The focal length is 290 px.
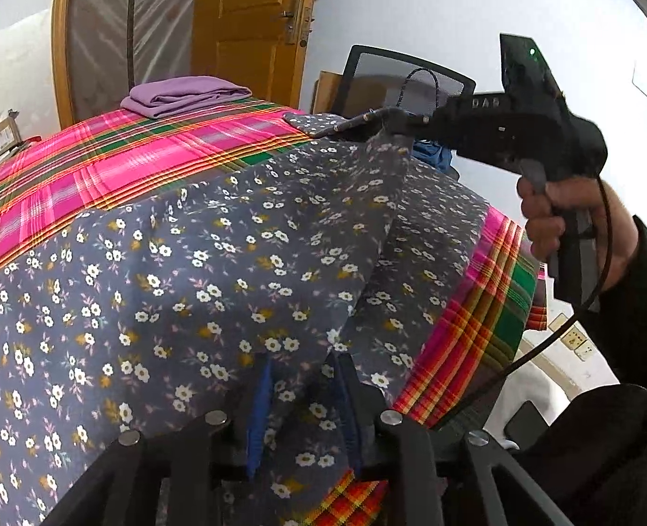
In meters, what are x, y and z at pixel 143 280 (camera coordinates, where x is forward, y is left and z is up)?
(0.140, 0.101, -0.008)

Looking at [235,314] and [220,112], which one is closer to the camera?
[235,314]

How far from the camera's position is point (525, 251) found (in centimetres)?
26.9

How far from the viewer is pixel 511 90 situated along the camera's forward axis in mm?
135

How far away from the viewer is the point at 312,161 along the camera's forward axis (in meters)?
0.281

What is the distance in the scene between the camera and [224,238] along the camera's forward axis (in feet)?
0.572

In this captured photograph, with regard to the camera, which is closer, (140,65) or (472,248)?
(472,248)

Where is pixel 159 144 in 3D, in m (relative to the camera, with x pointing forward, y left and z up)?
(0.303, 0.204, 0.156)

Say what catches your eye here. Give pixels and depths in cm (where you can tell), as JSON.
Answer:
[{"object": "door", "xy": [256, 16]}, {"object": "dark grey floral garment", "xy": [213, 285], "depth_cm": 15.0}, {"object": "folded purple cloth", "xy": [187, 96], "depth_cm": 42.8}]

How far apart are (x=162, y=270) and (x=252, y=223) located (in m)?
0.069

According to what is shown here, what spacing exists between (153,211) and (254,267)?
0.261 feet

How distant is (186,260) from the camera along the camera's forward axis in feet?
0.513

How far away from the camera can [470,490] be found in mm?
46

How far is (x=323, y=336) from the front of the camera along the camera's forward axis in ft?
0.443

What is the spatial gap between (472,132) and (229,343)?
220mm

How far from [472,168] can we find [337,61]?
685 millimetres

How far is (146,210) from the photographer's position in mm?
159

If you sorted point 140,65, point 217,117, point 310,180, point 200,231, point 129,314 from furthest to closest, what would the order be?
point 140,65 → point 217,117 → point 310,180 → point 200,231 → point 129,314
